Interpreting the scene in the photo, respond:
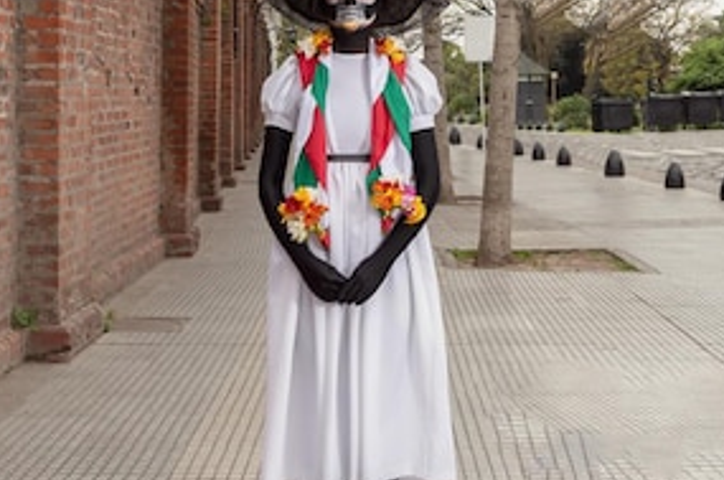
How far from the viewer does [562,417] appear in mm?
6116

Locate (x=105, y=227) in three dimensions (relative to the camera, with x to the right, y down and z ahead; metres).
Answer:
(-2.00, -0.10, 9.70)

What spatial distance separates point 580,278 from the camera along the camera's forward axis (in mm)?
10885

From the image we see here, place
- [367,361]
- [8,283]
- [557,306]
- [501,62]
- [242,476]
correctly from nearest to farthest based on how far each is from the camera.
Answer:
[367,361] < [242,476] < [8,283] < [557,306] < [501,62]

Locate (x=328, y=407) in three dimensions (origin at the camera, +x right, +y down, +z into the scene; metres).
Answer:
(-0.10, 0.51, 3.81)

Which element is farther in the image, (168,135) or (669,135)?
(669,135)

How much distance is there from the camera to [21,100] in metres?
7.47

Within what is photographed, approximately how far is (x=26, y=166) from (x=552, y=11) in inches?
1970

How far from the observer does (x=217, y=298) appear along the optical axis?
32.9 ft

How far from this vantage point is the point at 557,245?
1305 centimetres

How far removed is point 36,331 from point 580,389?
3.23 m

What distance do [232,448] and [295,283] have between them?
6.42ft

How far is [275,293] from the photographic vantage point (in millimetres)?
3878

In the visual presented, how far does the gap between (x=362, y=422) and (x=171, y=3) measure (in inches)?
381

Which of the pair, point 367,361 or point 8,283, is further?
point 8,283

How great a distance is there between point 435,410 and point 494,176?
806 centimetres

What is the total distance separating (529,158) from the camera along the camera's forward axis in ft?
106

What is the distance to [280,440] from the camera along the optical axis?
3.84 meters

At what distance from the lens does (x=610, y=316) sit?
29.4ft

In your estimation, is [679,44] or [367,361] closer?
[367,361]

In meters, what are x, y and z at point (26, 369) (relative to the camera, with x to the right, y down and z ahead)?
(-1.95, 0.75, 7.29)

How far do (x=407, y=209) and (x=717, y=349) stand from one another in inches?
179

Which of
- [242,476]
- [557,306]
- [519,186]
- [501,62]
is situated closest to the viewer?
[242,476]
